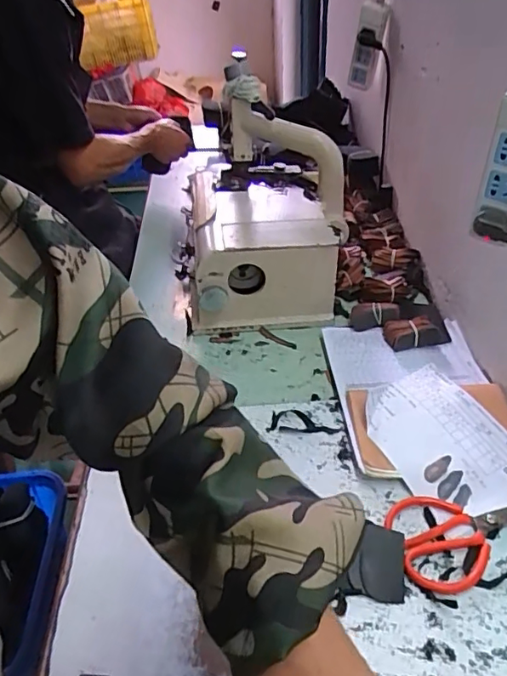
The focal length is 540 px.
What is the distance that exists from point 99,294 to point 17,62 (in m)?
0.705

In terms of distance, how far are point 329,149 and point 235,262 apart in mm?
254

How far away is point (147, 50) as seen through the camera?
2.365 metres

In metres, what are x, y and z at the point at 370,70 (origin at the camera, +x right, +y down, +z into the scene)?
(0.232, -0.531, 1.069)

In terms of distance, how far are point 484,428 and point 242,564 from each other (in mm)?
475

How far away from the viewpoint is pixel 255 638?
0.900ft

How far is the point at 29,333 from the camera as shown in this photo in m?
0.304

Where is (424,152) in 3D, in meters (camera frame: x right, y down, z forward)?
(0.315, -0.342, 0.993)

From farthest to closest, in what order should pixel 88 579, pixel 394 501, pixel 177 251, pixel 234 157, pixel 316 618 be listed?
pixel 177 251
pixel 234 157
pixel 394 501
pixel 88 579
pixel 316 618

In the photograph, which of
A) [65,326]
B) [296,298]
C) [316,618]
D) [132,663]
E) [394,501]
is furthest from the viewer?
[296,298]

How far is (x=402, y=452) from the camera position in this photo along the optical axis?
2.124 ft

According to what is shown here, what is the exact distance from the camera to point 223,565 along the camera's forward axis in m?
0.291

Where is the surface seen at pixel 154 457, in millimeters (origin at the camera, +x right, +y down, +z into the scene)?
(-57, 69, 317)

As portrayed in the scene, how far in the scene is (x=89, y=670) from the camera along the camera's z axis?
1.607ft

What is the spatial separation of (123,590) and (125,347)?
33.7 cm

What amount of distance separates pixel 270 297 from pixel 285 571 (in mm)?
614

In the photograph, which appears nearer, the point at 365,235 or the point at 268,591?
the point at 268,591

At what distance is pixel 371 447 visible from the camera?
0.665 meters

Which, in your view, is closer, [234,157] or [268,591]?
[268,591]

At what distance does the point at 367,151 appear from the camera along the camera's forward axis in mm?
1159

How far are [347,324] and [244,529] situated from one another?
61.7 centimetres

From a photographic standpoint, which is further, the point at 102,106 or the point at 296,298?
the point at 102,106

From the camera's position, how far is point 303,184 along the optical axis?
959 millimetres
